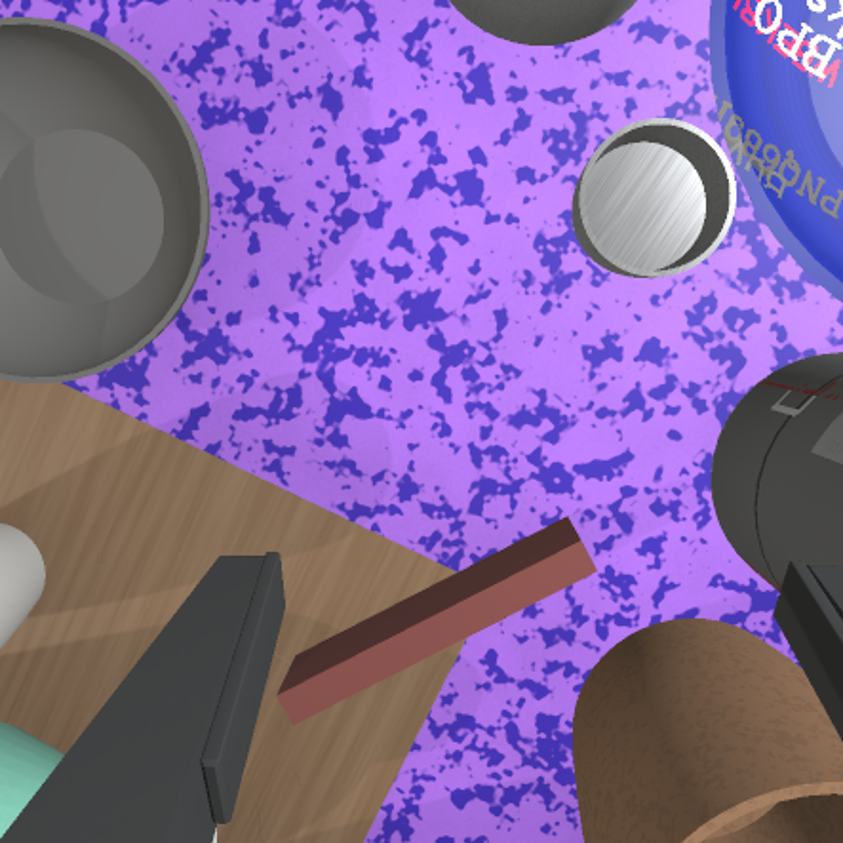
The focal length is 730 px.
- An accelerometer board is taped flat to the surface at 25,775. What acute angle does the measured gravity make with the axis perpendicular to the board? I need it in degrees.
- 89 degrees
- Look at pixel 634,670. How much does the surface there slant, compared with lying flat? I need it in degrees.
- 85 degrees
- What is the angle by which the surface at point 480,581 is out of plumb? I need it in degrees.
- 1 degree
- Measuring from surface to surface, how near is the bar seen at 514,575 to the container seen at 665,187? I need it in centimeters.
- 6.6cm
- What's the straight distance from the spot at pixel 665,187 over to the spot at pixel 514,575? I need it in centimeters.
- 10.6cm
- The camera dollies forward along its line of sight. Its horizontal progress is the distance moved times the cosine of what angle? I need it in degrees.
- 81 degrees
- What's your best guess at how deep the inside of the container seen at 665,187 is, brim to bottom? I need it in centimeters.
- 1.5cm
